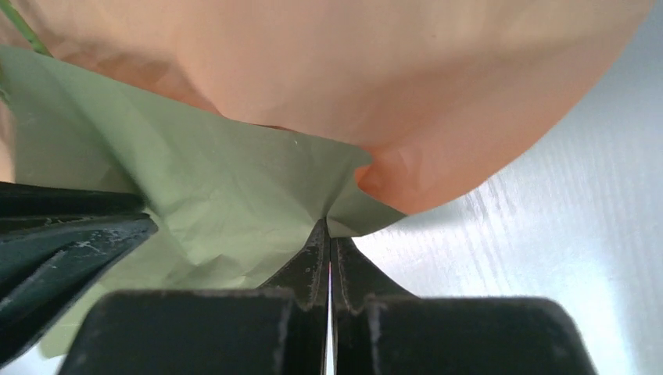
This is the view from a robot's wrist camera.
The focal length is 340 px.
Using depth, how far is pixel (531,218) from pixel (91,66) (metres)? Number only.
0.202
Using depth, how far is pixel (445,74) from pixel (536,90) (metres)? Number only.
0.030
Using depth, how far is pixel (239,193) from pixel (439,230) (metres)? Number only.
0.091
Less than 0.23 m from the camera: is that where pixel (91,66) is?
yep
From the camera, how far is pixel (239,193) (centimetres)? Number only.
15.8
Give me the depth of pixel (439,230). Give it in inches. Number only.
5.6
